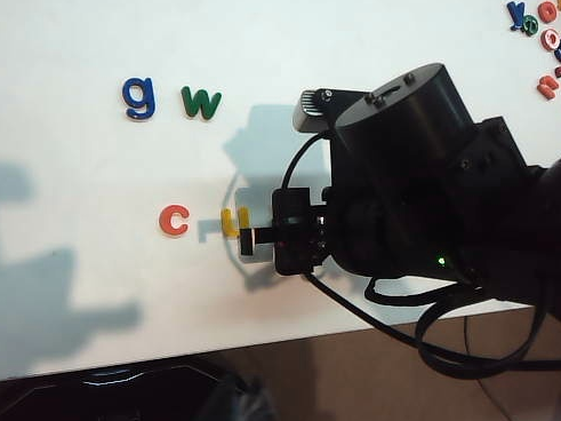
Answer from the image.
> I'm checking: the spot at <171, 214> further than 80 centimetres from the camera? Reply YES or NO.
NO.
